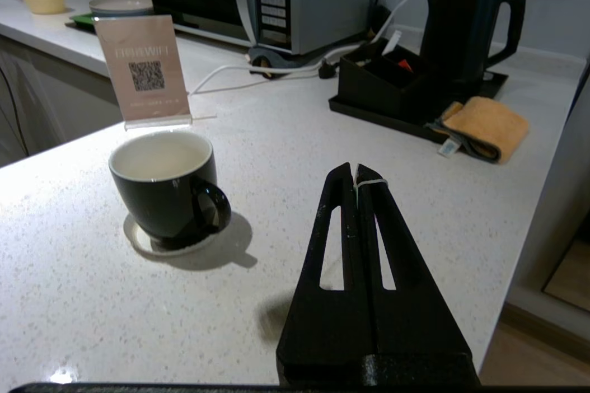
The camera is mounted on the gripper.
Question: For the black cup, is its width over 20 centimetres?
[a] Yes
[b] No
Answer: b

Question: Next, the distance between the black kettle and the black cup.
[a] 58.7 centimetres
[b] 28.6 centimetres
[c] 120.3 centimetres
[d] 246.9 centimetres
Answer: a

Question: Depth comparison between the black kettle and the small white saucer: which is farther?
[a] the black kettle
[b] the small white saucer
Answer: a

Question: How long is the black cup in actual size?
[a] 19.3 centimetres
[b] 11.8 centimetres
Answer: b

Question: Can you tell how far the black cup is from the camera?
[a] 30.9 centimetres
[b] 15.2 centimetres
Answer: a

